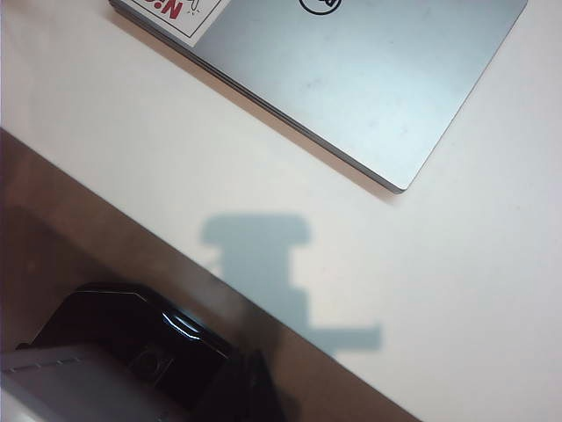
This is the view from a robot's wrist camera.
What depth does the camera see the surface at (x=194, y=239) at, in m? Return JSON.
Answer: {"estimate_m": 0.349}
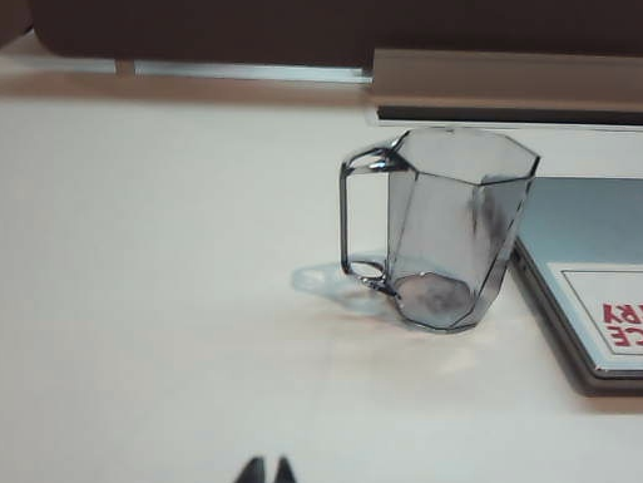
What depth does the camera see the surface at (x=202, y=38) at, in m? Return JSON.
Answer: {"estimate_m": 0.721}
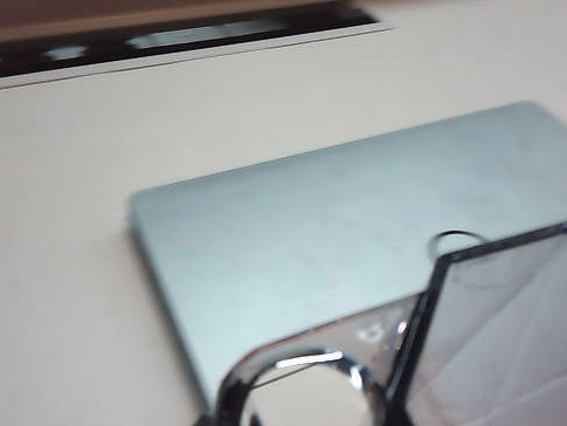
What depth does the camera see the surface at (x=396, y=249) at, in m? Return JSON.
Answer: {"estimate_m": 0.298}
